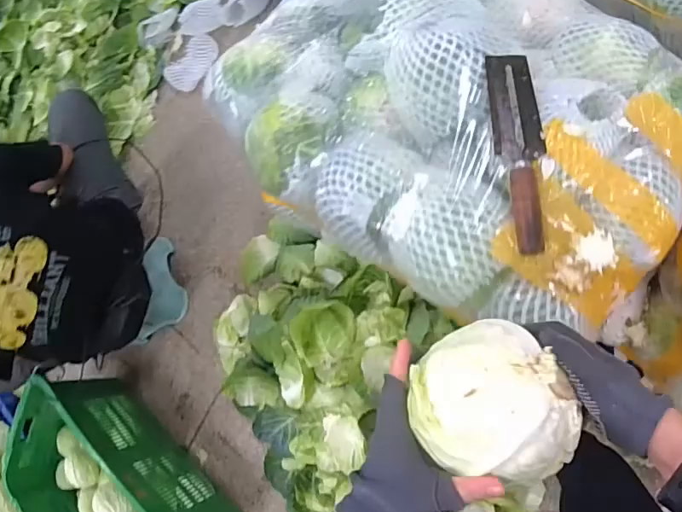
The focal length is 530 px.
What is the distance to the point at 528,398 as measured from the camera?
33.0cm

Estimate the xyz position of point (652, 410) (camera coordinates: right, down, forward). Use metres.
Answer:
(0.222, 0.110, 0.317)

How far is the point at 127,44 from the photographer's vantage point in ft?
5.239

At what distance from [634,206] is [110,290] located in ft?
3.488

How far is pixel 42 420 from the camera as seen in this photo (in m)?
1.353

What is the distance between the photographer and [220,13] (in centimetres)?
147.3

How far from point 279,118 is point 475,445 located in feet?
1.660

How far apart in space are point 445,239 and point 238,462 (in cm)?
108.6

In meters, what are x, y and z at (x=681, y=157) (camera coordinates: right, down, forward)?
(0.394, -0.132, 0.522)

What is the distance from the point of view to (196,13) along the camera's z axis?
149.3 cm

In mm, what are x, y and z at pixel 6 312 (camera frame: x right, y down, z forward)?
(-707, 80, 920)

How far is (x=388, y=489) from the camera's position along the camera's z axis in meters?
0.351

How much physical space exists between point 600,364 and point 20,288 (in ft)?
3.359

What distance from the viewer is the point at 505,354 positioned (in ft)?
1.155

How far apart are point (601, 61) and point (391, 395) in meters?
0.508

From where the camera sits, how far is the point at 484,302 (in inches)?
23.20

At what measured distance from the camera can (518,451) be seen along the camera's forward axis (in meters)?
0.322

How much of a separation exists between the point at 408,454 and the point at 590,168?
0.389m
